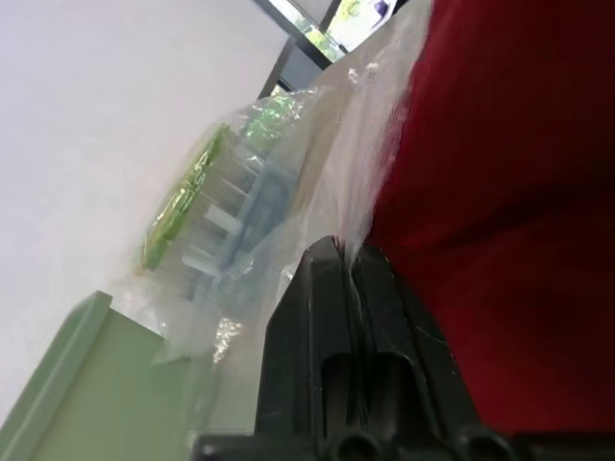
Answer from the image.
From the camera's viewpoint, the farther of pixel (42, 158) and pixel (81, 410) is pixel (42, 158).
Comparing how far pixel (176, 18) and pixel (294, 348) are from the camera, the nearer is pixel (294, 348).
Looking at pixel (207, 286) and pixel (370, 215), the one further back is pixel (207, 286).
Seen from the camera, pixel (277, 215) lies at a depth of 16 inches.
The real-world distance between pixel (294, 348) and pixel (42, 158) is approximately 25 inches.
